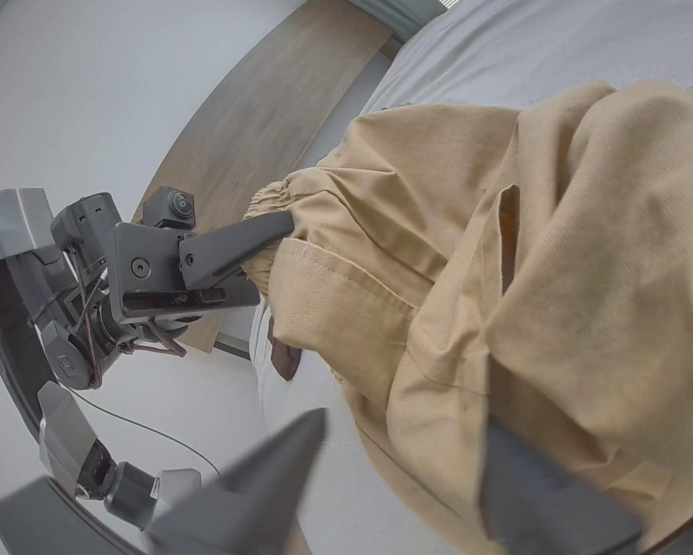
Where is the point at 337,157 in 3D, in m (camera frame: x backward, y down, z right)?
(-0.142, -0.070, -0.007)

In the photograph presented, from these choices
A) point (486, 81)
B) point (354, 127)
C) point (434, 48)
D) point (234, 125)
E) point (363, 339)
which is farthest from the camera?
point (234, 125)

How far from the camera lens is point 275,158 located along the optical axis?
791mm

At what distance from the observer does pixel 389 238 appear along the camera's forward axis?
0.123m

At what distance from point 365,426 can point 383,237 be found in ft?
0.439

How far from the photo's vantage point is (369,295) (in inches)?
4.21

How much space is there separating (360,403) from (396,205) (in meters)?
0.142

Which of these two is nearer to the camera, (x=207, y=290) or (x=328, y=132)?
(x=207, y=290)

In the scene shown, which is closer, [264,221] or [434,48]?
[264,221]

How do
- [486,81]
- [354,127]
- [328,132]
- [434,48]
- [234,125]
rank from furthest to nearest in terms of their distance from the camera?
[328,132] > [234,125] > [434,48] > [486,81] > [354,127]

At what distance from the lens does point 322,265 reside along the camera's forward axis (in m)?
0.105

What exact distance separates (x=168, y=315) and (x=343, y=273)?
107mm

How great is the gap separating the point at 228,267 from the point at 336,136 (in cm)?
90.9

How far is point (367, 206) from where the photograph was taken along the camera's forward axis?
120 mm

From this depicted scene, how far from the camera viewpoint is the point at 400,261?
125 mm

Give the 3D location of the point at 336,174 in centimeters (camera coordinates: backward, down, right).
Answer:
(-12.4, -5.2, -0.6)

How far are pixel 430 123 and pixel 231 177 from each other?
0.778 meters

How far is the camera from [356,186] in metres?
0.121

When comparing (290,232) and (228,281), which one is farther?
(228,281)

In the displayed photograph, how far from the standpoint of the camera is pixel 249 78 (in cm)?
73.6

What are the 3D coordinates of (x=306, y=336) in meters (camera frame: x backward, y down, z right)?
(-0.102, 0.023, -0.016)

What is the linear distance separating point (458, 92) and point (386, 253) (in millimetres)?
311

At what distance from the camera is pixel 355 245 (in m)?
0.115
